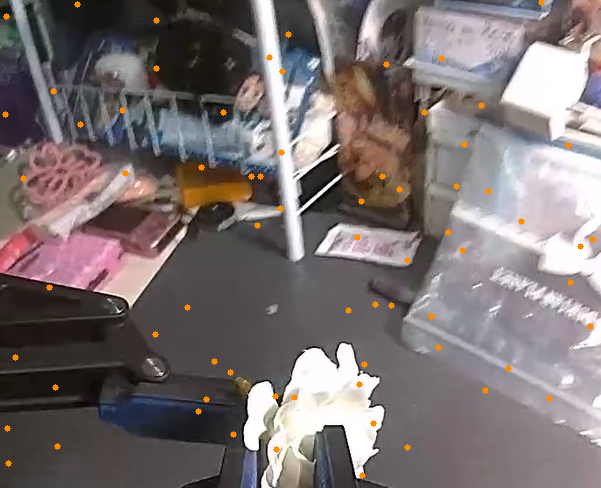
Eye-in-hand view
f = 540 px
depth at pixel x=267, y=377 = 37.5 centimeters
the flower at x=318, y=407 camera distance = 12.6 centimeters
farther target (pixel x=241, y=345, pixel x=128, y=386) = Pixel x=241, y=345
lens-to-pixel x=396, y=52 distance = 44.7 centimeters
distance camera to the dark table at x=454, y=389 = 35.0 centimeters
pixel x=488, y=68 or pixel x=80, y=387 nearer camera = Pixel x=80, y=387
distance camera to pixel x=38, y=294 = 15.0 centimeters
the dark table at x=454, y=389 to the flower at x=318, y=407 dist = 25.3 centimeters
